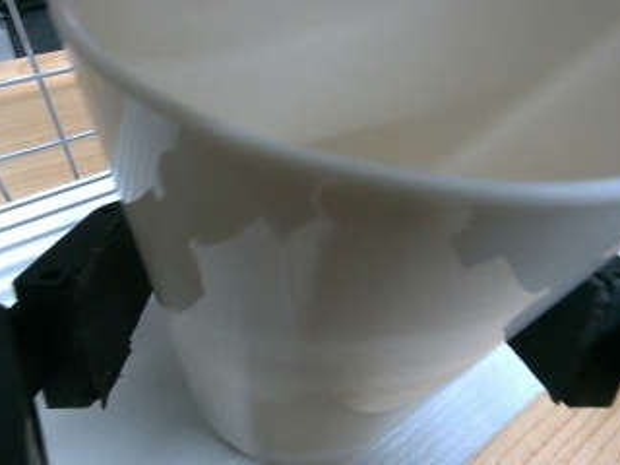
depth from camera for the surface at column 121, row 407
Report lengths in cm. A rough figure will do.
About 11 cm.
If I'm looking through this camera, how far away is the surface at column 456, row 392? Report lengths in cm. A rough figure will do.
13 cm.
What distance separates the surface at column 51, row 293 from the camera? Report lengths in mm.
It's roughly 64 mm from the lens.
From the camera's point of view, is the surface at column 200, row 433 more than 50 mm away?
Yep.
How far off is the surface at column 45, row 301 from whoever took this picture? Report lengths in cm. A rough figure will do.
6 cm or so.
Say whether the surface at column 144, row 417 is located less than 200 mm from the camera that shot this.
Yep.
